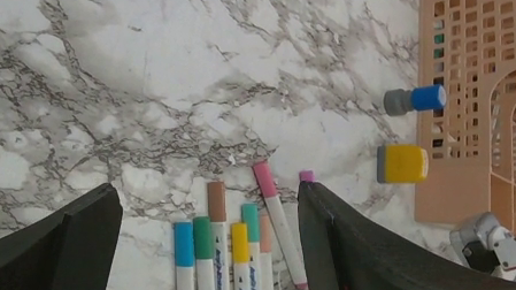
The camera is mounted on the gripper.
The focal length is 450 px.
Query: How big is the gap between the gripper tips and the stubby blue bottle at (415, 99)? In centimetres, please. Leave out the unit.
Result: 43.4
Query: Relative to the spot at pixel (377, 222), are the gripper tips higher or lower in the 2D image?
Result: higher
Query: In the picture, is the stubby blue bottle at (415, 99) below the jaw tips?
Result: no
